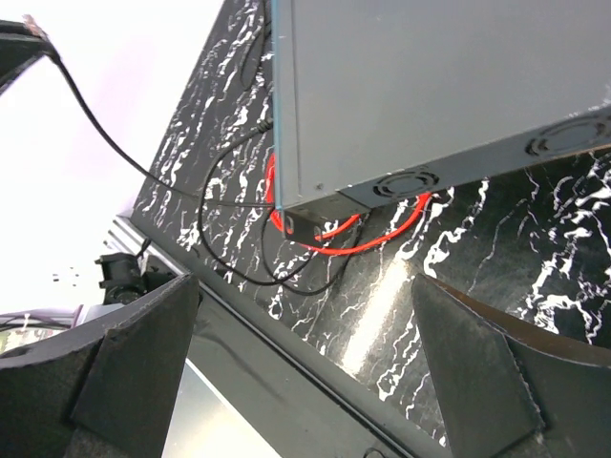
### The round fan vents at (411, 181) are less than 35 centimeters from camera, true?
yes

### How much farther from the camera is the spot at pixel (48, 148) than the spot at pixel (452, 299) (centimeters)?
67 centimeters

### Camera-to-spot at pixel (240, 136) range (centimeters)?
74 centimeters

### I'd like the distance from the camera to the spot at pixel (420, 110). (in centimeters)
19 centimeters

